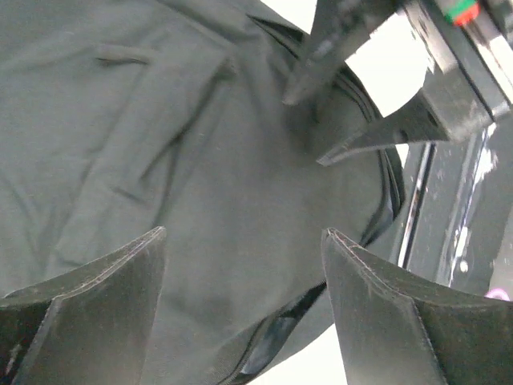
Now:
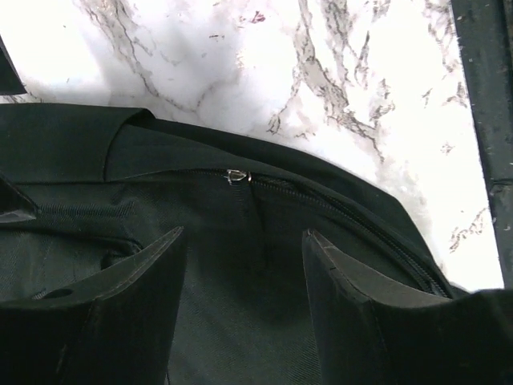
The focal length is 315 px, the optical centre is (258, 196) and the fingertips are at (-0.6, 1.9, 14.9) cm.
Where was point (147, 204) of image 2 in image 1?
[269, 44]
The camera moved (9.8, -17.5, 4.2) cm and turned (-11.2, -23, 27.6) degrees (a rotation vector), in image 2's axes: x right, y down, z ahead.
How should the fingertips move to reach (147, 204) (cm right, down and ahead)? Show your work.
Same point in image 1: (269, 44)
Lens distortion: small
With the camera's turn undone = (269, 44) rotated by (11.2, 23, -27.6) degrees = (303, -68)
Disparity in y = -68 - 204 = -272 px
Pixels from centre = -68 - 196 = -264 px
Depth = (focal length * move down - pixels from centre * move ahead) / disparity = (315 * (-17.5) - (-264) * 4.2) / (-272) = (-5512.5 - (-1108.8)) / (-272) = -4403.7 / (-272) = 16.2 cm
Right of the camera = (x - centre x) * depth / focal length = (147 - 258) * 16.2 / 315 = -5.7 cm
Down from the camera = (y - centre y) * depth / focal length = (204 - 196) * 16.2 / 315 = 0.4 cm
From the fingertips = (right, down, depth) - fingertips = (-5.7, 0.4, 16.2) - (-0.6, 1.9, 14.9) = (-5.1, -1.5, 1.3) cm
If I closed now, would that point be between the fingertips? no
